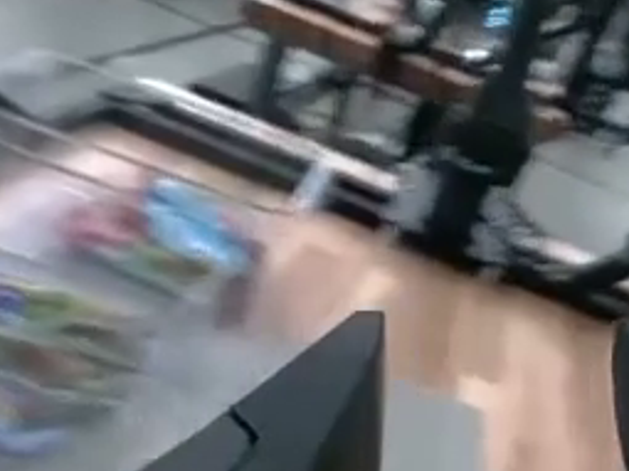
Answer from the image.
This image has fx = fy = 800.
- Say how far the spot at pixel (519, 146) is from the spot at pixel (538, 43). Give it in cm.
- 11.0 cm
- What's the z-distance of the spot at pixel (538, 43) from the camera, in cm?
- 75.4 cm
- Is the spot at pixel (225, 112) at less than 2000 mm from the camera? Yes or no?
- Yes
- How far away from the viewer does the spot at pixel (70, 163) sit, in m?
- 0.705 m
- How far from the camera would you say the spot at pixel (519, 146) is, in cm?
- 73.2 cm
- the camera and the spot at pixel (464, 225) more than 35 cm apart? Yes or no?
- Yes
